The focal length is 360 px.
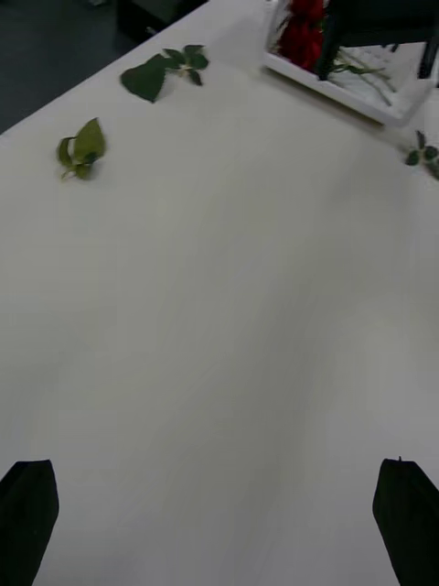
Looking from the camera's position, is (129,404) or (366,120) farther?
(366,120)

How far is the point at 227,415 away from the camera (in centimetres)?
38.0

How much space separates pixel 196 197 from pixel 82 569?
44.7 cm

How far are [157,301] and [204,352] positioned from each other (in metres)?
0.083

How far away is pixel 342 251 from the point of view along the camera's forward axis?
0.553 meters

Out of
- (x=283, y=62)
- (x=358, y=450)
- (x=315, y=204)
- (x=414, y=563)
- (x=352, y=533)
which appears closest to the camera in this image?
(x=414, y=563)

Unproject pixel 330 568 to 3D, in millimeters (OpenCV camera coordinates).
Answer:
(106, 257, 331)

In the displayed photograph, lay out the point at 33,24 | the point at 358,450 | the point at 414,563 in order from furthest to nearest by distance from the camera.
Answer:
the point at 33,24, the point at 358,450, the point at 414,563

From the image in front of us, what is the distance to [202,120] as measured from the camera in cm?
63.6

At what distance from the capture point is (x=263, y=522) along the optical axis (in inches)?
13.26

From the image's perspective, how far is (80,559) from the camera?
0.289 meters

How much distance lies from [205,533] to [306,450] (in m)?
0.132

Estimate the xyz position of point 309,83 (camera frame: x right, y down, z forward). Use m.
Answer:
(0.196, -0.447, 0.758)

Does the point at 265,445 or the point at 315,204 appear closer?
the point at 265,445

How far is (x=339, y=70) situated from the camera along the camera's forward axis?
86.0 centimetres

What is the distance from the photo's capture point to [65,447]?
0.328 meters

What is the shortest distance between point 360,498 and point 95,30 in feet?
8.888

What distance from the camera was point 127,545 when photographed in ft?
0.990

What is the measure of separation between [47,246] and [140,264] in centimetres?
11.2

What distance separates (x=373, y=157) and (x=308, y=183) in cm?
20.3

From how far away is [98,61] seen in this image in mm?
2014

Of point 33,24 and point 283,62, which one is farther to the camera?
point 33,24

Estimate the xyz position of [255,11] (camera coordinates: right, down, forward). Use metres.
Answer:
(0.100, -0.745, 0.937)
